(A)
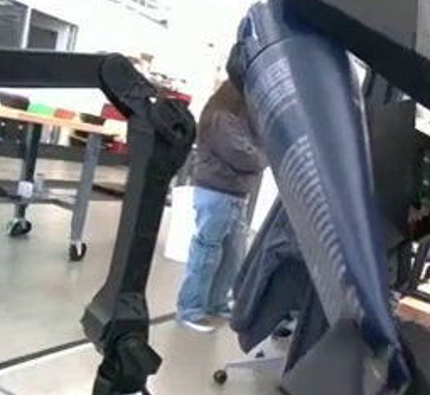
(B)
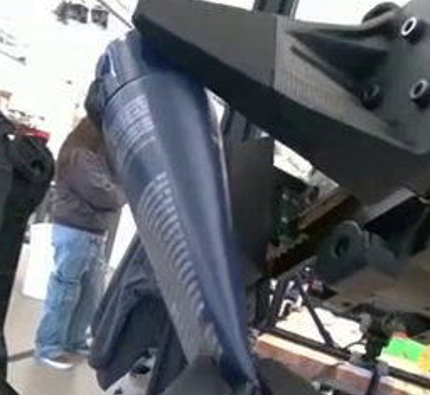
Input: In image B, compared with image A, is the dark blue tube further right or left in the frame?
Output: left
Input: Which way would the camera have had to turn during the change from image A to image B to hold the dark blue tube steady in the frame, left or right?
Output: left
